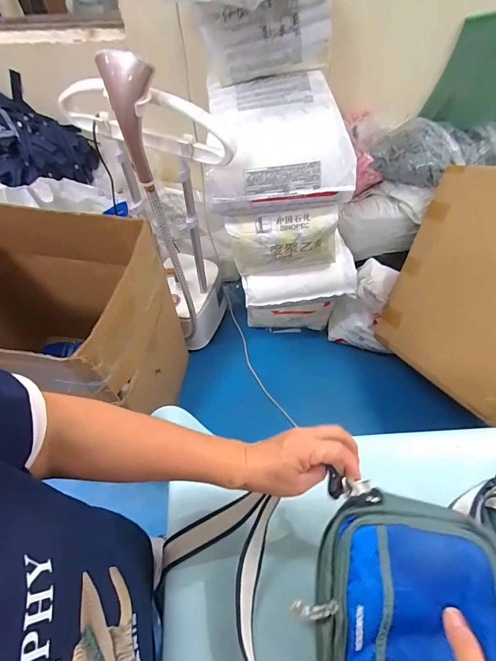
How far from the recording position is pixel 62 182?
1.082 m

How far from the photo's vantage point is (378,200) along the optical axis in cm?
119.3

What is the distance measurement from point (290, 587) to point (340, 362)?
95.1 centimetres

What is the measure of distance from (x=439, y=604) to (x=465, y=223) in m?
1.013

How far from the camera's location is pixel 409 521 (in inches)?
13.81

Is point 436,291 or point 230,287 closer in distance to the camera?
point 436,291

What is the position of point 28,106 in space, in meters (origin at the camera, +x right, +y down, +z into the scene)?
(-0.679, -0.694, 1.104)

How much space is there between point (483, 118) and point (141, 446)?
1604 mm

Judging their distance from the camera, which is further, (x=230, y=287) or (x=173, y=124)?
(x=230, y=287)

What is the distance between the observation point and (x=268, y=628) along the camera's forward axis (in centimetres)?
41.0

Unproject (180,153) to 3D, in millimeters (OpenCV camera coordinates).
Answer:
(-155, -408, 824)

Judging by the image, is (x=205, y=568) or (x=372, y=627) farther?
(x=205, y=568)

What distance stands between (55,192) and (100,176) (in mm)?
161

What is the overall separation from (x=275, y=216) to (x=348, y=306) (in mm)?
516

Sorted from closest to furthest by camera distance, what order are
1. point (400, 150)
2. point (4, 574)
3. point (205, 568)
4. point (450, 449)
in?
1. point (4, 574)
2. point (205, 568)
3. point (450, 449)
4. point (400, 150)

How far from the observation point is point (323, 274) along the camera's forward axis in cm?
117.3

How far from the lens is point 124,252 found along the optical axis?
3.073ft

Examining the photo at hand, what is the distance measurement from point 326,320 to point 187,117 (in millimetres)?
861

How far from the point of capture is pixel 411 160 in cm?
109.8

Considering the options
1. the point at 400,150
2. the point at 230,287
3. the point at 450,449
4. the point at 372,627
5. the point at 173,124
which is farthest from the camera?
the point at 230,287

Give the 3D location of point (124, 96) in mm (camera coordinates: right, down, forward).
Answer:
(-273, -519, 791)

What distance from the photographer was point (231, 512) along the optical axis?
42.8cm

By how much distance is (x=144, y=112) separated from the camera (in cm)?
75.2
